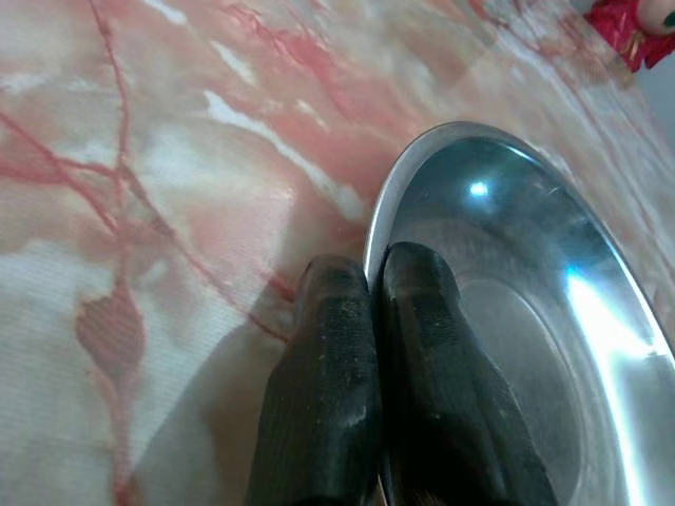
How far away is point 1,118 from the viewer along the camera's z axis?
0.109 m

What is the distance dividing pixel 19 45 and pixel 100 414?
0.105 m

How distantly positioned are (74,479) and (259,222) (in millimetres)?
80

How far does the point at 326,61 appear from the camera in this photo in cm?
20.0

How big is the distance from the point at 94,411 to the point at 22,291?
3.1 centimetres

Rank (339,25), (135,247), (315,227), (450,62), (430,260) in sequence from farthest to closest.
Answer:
1. (450,62)
2. (339,25)
3. (315,227)
4. (135,247)
5. (430,260)

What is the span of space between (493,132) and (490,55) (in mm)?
212

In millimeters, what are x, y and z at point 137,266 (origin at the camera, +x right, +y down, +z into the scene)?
(-52, 3, 108)

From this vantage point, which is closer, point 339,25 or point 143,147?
point 143,147

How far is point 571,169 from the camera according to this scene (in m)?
0.317

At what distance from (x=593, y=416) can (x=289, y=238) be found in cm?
15.6

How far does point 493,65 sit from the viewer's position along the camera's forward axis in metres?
0.327

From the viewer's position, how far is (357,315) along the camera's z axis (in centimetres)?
7.3

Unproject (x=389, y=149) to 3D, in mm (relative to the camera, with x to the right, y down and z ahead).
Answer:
(21, -46, 191)

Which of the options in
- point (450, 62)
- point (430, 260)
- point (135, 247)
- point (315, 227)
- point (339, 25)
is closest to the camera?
point (430, 260)

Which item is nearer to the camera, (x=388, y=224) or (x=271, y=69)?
(x=388, y=224)

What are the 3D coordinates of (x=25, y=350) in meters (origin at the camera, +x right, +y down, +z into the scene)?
(-0.065, 0.020, 0.087)

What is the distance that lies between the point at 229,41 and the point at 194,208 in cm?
8.3

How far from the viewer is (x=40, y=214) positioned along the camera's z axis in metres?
0.102

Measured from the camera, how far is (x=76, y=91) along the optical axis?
0.405 feet

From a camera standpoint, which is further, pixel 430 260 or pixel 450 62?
pixel 450 62

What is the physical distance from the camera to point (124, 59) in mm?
138

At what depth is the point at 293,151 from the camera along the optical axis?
0.523ft
